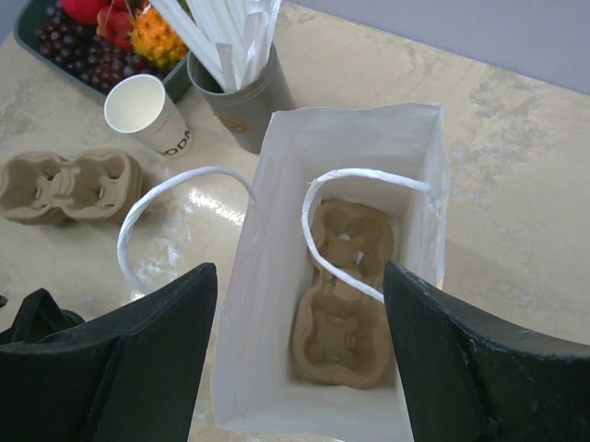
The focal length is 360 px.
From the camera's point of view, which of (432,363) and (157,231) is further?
(157,231)

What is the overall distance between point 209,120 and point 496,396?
586mm

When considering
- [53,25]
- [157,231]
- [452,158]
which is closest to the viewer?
[452,158]

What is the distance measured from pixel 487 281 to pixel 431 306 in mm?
412

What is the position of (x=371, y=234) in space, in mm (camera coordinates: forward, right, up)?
(472, 89, -10)

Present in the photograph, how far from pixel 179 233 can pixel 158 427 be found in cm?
48.0

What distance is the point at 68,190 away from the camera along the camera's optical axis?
51.3cm

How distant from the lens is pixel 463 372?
75 millimetres

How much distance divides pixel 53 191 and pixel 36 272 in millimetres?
150

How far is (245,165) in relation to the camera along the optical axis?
551 mm

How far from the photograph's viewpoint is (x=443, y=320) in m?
0.09

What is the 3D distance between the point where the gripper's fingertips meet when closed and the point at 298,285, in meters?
0.24

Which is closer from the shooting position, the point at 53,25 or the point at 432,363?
the point at 432,363

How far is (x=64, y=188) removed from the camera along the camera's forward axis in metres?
0.51

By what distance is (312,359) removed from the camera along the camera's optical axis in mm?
380

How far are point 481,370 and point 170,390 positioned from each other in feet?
0.25

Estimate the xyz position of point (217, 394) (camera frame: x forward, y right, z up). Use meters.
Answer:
(0.217, -0.051, -0.101)

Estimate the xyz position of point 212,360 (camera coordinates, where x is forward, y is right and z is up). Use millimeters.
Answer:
(487, -121, -181)

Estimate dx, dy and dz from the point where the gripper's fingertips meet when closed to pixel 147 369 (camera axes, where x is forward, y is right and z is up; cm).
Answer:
(-6.7, -3.4, -1.5)

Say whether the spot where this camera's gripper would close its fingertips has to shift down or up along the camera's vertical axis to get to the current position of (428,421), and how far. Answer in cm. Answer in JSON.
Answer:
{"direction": "down", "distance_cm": 3.4}

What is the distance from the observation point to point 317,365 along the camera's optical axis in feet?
1.23

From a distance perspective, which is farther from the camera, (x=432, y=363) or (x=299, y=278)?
(x=299, y=278)

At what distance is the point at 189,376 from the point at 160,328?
32mm

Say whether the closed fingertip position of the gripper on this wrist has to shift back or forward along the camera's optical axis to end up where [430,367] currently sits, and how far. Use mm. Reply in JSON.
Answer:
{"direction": "back", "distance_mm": 56}

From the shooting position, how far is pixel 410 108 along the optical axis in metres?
0.24

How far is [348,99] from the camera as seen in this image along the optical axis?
0.55 meters

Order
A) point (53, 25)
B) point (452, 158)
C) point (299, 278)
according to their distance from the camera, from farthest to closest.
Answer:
point (53, 25) > point (452, 158) > point (299, 278)
